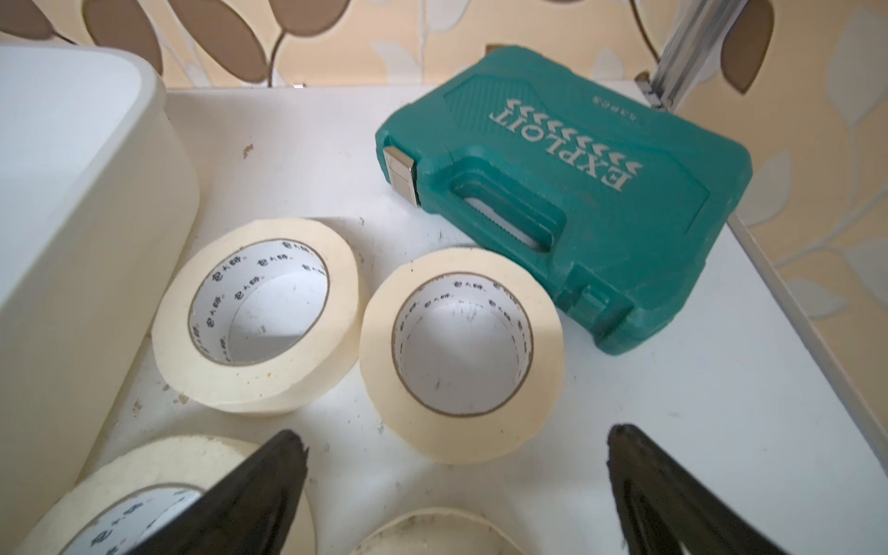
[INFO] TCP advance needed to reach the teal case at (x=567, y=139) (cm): 19.7
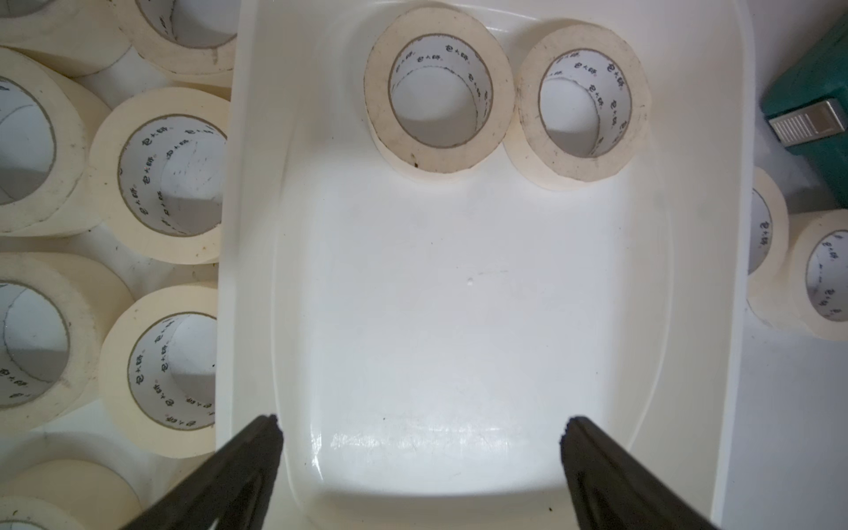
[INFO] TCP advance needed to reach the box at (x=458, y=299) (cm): 16.2
